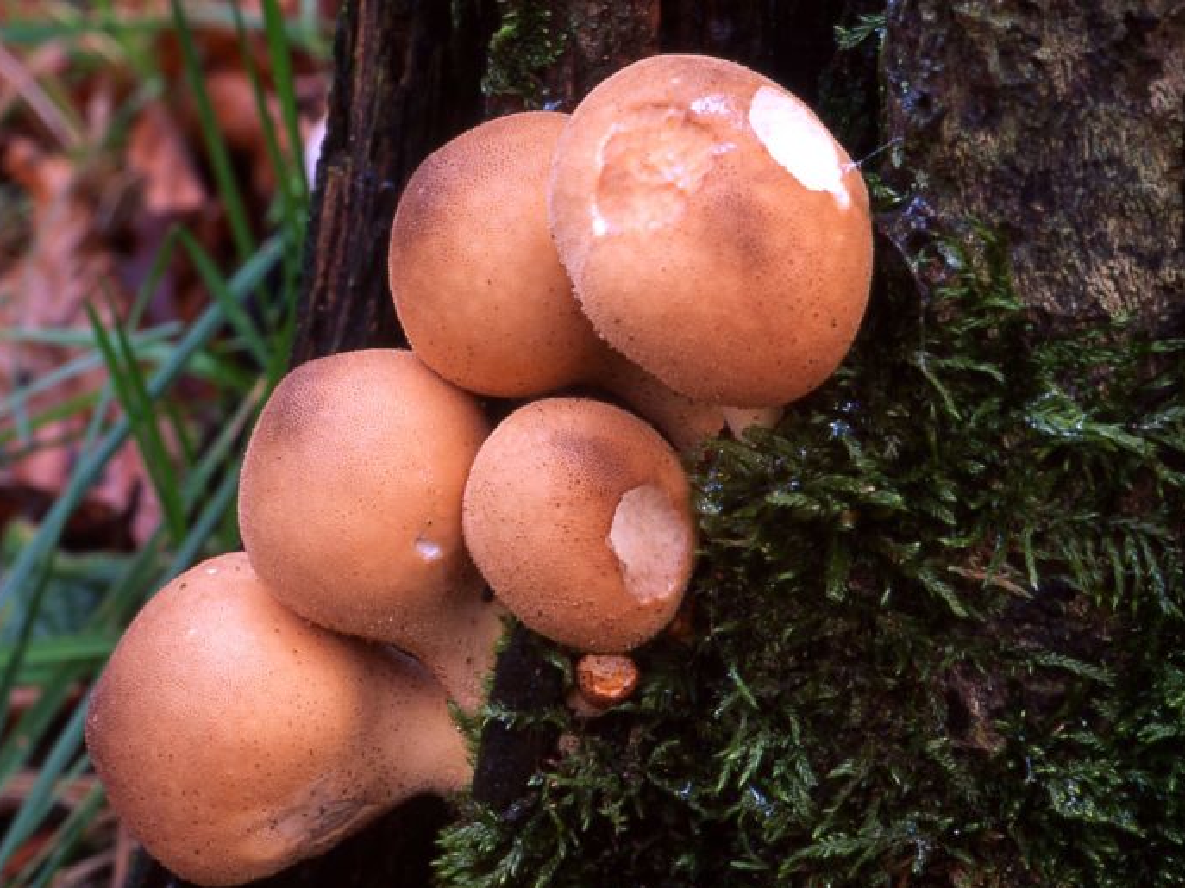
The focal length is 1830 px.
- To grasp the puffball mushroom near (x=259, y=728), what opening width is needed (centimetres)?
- 3.0 cm
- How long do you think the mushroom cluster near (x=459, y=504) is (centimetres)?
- 8.6 cm
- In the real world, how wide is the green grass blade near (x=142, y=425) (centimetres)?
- 0.3 cm
